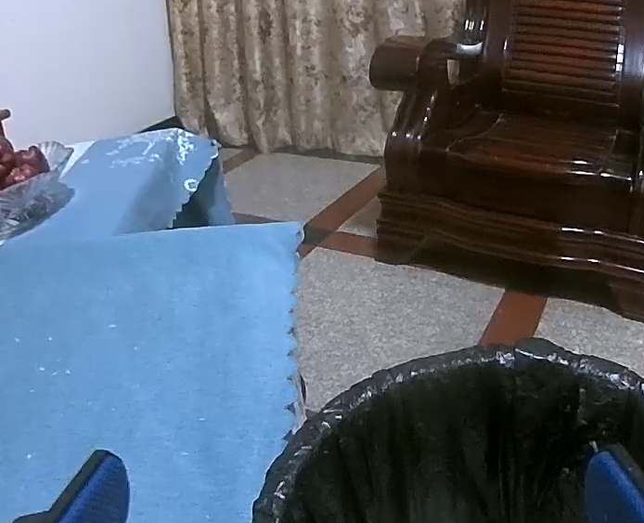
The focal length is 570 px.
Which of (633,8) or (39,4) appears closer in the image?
(633,8)

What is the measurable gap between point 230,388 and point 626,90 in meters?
1.632

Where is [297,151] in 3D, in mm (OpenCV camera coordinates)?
(-117, -512, 2639)

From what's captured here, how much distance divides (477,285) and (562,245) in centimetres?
26.9

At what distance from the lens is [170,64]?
273.4cm

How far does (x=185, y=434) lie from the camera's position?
45.1 cm

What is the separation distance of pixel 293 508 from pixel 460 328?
3.474 feet

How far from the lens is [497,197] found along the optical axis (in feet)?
4.583

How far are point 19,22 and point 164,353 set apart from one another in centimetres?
201.3

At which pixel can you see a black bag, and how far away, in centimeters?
(506, 399), 44.4 centimeters

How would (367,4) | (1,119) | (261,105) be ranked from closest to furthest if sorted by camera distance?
(1,119) < (367,4) < (261,105)

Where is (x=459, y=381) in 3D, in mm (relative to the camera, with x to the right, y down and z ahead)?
(112, 97, 448)

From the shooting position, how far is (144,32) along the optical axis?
2.525 meters

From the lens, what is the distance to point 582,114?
5.509ft

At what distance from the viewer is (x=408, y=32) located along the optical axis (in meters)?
2.161

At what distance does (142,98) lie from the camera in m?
2.616

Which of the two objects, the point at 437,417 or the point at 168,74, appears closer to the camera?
the point at 437,417

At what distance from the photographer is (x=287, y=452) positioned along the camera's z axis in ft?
1.271
